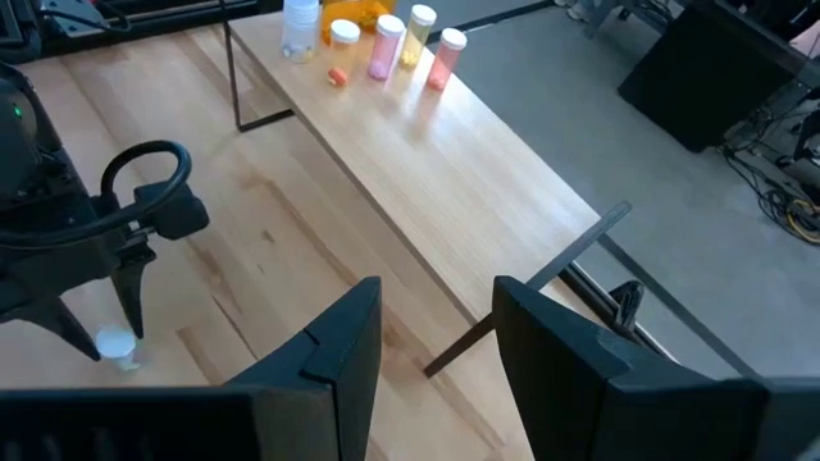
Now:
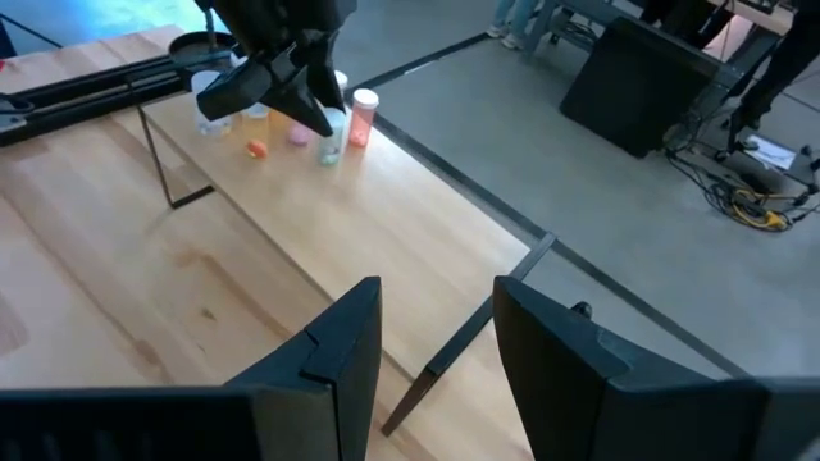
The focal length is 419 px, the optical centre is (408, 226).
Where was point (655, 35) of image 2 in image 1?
[739, 20]
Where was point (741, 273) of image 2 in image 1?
[783, 286]
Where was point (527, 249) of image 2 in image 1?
[596, 216]
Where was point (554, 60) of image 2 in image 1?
[620, 38]
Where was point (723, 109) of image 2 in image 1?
[797, 111]
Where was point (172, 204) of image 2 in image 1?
[240, 127]
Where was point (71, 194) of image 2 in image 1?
[146, 104]
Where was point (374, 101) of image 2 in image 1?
[462, 43]
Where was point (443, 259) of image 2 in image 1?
[512, 212]
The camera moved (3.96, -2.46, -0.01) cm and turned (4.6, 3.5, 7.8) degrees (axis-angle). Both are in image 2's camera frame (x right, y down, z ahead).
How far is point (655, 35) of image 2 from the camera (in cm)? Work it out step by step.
In image 1: (739, 20)
Lens distortion: small
Corrected for the turn = (739, 20) rotated by (-4.6, -3.5, -7.8) degrees = (662, 30)
Disparity in x = 662 - 655 = 7 px, too small to triangulate
Depth by eye ~ 218.0 cm
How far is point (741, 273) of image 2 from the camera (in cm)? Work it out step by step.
In image 1: (783, 286)
Lens distortion: small
Corrected for the turn = (783, 286) rotated by (-4.6, -3.5, -7.8) degrees = (749, 269)
Disparity in x = 749 - 741 = 8 px, too small to triangulate
Depth by eye ~ 203.2 cm
